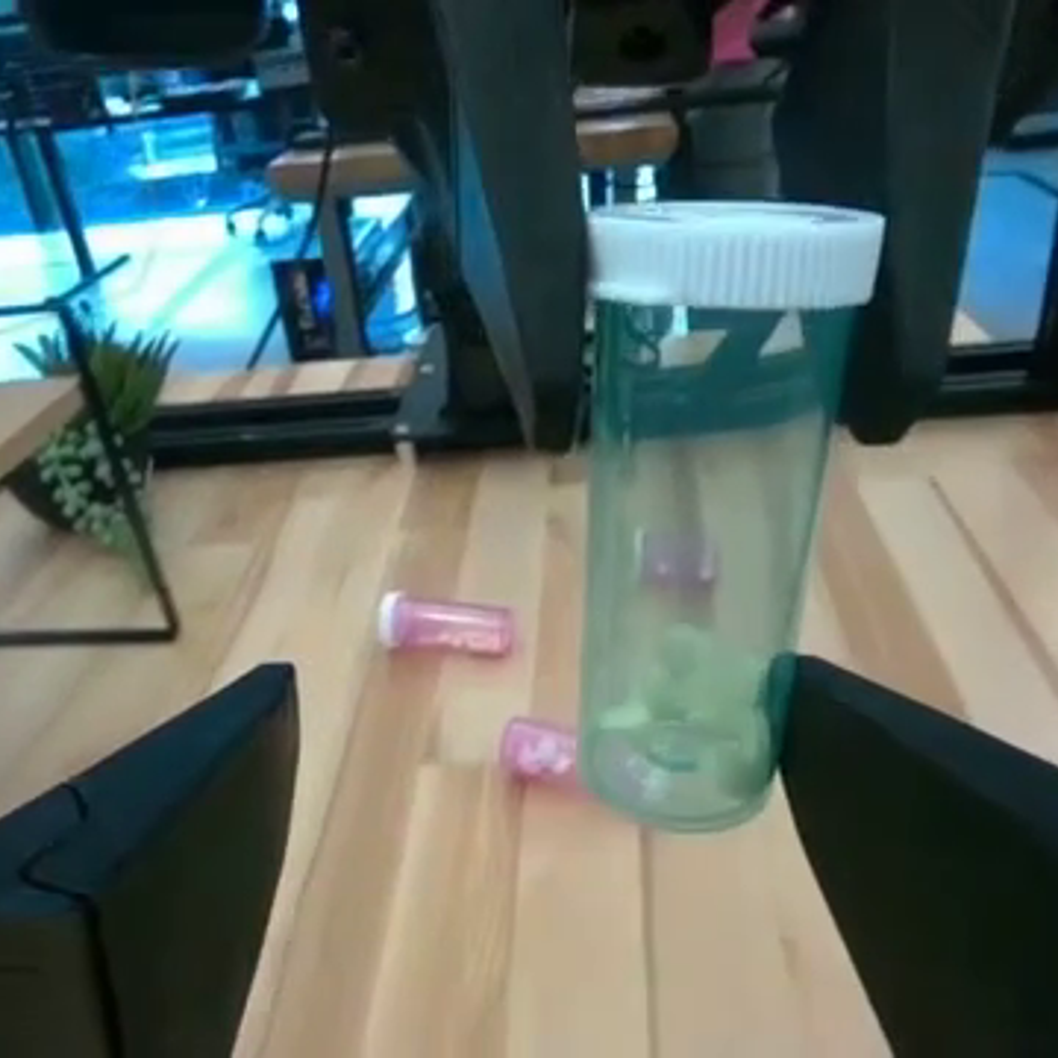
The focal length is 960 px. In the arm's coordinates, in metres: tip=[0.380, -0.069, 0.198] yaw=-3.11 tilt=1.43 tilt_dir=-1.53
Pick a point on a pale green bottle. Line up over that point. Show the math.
Pale green bottle: at (706, 515)
Spot straight below the gripper: (533, 704)
Gap right in the picture ≈ 0.017 m
Gap up in the picture ≈ -0.009 m, after correcting for the viewing angle (in raw pixels, the point is above the landing spot)
Picture right, in the arm's axes = (cos(yaw), sin(yaw)) = (cos(-3.11), sin(-3.11)) = (-1.000, -0.032)
Picture up, in the arm's axes = (-sin(yaw), cos(yaw)) = (0.032, -1.000)
Move = gap right * picture right + gap up * picture up = 0.017 * (-1.000, -0.032) + (-0.009) * (0.032, -1.000) = (-0.017, 0.008) m
Goal = tip + move = (0.380, -0.069) + (-0.017, 0.008) = (0.363, -0.061) m
Distance to move = sqrt((-0.017)^2 + 0.008^2) = 0.019 m
Lined up before the move (within 0.02 m)? 0.019 < 0.02, so yes
